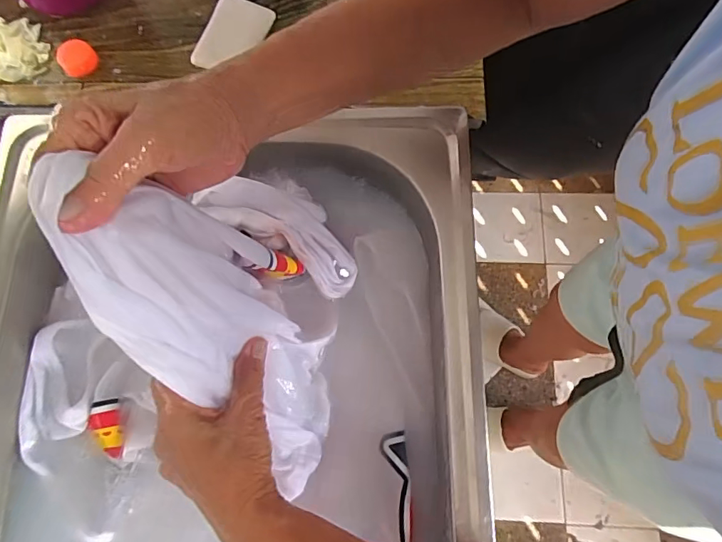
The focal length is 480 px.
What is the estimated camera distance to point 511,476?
3.548ft

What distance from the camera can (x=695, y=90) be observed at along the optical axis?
0.21 metres

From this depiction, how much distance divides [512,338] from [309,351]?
0.82 m

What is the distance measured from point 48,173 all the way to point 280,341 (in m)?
0.21

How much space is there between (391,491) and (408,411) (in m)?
0.06

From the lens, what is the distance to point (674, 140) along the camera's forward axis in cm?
22.4

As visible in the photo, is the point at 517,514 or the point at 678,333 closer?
the point at 678,333

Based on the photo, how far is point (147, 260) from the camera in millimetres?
248

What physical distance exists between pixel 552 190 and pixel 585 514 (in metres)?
0.78

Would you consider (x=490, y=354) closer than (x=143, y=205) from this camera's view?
No

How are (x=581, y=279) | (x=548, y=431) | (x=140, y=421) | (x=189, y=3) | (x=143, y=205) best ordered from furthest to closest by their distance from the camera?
1. (x=548, y=431)
2. (x=581, y=279)
3. (x=189, y=3)
4. (x=140, y=421)
5. (x=143, y=205)

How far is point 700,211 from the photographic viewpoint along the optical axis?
0.678 feet

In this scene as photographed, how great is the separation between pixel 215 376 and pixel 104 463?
15.3 centimetres

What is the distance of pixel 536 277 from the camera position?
121.2 centimetres

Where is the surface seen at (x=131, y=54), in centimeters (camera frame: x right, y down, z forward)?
(-21.0, -19.8, 44.1)

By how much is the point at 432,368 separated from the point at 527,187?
0.99 meters

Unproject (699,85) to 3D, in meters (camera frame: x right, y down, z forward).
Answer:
(0.145, -0.080, 0.207)

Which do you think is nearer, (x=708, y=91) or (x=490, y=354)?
(x=708, y=91)

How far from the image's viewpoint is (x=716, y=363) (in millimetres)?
194

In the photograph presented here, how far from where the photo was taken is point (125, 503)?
37.6cm

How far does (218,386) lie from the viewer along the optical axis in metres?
0.33

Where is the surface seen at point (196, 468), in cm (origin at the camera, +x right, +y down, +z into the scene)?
(-10.4, 12.4, 30.5)

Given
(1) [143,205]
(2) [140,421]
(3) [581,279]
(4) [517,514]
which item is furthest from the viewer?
(4) [517,514]
